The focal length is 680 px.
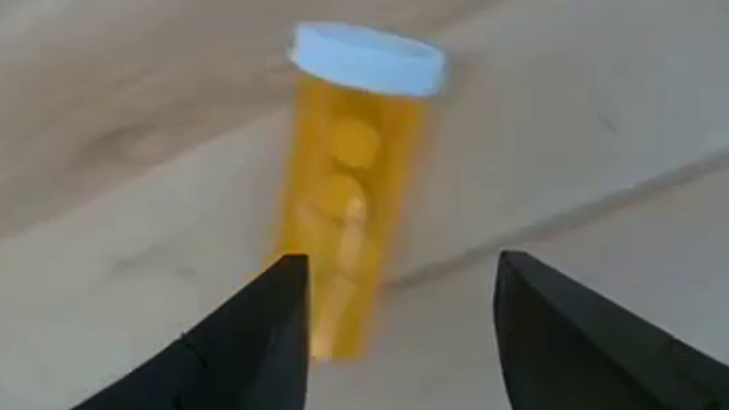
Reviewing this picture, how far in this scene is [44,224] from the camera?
160 millimetres

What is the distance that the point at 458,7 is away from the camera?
5.22 inches

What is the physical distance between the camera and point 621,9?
0.422 feet

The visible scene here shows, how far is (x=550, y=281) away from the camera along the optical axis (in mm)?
95

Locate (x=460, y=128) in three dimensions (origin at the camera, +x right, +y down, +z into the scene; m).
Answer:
(0.020, -0.016, 0.140)

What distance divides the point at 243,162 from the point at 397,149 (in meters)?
0.035

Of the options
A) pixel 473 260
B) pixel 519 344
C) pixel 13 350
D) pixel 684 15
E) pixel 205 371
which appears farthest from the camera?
pixel 13 350

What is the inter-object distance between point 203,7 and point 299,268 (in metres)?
0.069

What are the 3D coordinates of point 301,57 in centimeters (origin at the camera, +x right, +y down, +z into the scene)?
(-1.3, -2.9, 13.4)

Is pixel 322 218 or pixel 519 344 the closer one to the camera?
pixel 519 344

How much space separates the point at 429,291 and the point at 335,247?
0.082 ft

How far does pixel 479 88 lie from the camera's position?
0.137m

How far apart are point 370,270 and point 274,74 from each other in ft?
0.152

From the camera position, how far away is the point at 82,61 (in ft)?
0.480

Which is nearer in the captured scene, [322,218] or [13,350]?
[322,218]

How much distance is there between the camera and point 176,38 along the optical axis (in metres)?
0.142

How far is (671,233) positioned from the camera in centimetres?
14.1

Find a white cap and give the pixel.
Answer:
[368, 59]
